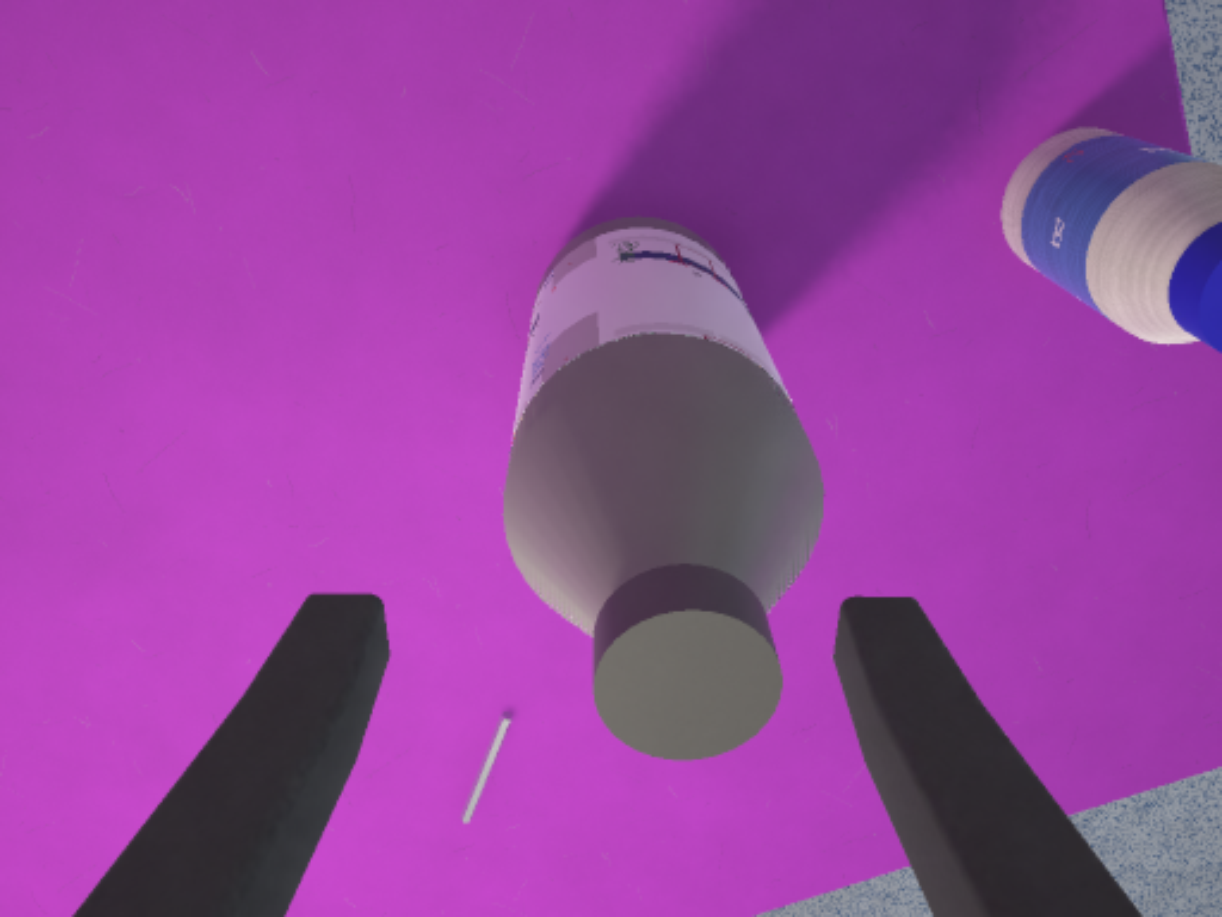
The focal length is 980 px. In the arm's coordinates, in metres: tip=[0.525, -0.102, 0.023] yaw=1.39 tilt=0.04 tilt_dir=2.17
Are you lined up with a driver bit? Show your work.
Driver bit: at (485, 767)
Going straight down, the gripper lands at: (603, 390)
Error right in the image ≈ -0.046 m
Error up in the image ≈ -0.215 m
Image right, in the arm's axes = (cos(yaw), sin(yaw)) = (cos(1.39), sin(1.39)) = (0.180, 0.984)
Image up, in the arm's axes = (-sin(yaw), cos(yaw)) = (-0.984, 0.180)
Move = error right · image right + error up · image up = -0.046 · (0.180, 0.984) + (-0.215) · (-0.984, 0.180) = (0.203, -0.084) m
New position = tip + move = (0.525, -0.102) + (0.203, -0.084) = (0.728, -0.186) m
Length of the move = √(0.203² + (-0.084)²) = 0.220 m
Lined up (within 0.02 m)? 0.220 ≥ 0.02, so no
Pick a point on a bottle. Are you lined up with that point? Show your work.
Bottle: at (659, 485)
Going straight down, the gripper lands at: (603, 390)
Error right in the image ≈ 0.010 m
Error up in the image ≈ -0.009 m
Image right, in the arm's axes = (cos(yaw), sin(yaw)) = (cos(1.39), sin(1.39)) = (0.180, 0.984)
Image up, in the arm's axes = (-sin(yaw), cos(yaw)) = (-0.984, 0.180)
Move = error right · image right + error up · image up = 0.010 · (0.180, 0.984) + (-0.009) · (-0.984, 0.180) = (0.011, 0.008) m
New position = tip + move = (0.525, -0.102) + (0.011, 0.008) = (0.536, -0.094) m
Length of the move = √(0.011² + 0.008²) = 0.014 m
Lined up (within 0.02 m)? 0.014 < 0.02, so yes
